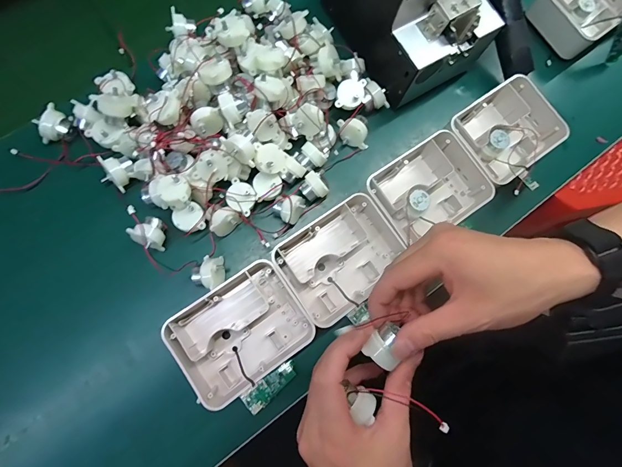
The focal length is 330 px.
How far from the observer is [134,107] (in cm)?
36.6

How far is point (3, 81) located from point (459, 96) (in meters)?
0.721

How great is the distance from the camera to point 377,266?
384 millimetres

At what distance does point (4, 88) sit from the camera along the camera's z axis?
1.828 feet

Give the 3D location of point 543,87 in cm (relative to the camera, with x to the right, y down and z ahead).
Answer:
(33.2, -20.9, 47.6)

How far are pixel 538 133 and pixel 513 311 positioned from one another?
31.7 cm

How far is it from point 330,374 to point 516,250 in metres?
0.153

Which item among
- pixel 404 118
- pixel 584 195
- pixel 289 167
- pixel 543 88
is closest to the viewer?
pixel 289 167

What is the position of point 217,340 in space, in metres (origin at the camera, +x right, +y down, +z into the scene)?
(-0.100, 0.114, 0.357)

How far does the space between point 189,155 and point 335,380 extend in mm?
288

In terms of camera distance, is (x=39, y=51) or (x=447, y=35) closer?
(x=447, y=35)

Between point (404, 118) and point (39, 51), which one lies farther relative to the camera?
point (39, 51)

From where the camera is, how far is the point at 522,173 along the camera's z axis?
1.262ft

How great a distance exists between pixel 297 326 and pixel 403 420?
0.153 meters

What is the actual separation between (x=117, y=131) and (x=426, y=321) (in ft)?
1.214

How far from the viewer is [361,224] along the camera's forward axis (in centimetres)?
39.5

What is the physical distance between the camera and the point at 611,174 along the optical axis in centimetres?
72.2

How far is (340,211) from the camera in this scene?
0.399 meters

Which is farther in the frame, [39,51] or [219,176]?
[39,51]

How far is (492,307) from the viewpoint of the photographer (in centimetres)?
22.1

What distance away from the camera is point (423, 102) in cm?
43.0

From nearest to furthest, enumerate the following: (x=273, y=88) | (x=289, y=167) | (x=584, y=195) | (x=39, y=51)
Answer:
(x=273, y=88), (x=289, y=167), (x=39, y=51), (x=584, y=195)

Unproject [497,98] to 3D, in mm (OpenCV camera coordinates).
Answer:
(241, -175, 429)
